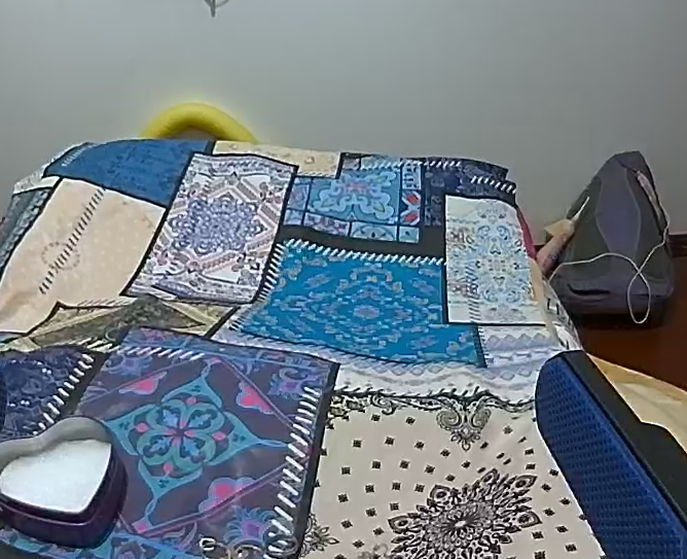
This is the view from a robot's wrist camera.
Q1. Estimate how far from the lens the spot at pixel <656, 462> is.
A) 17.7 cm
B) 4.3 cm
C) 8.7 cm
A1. C)

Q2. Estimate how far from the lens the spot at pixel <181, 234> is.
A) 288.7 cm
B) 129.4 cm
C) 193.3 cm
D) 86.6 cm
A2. D)

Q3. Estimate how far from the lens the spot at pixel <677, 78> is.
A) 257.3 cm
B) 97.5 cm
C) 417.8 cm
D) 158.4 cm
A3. D)

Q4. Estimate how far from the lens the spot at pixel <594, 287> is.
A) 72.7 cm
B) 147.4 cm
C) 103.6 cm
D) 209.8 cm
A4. B)

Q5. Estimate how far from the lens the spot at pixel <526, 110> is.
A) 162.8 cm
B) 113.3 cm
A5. A)

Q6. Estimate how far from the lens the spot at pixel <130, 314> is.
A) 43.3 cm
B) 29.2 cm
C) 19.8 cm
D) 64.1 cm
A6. D)

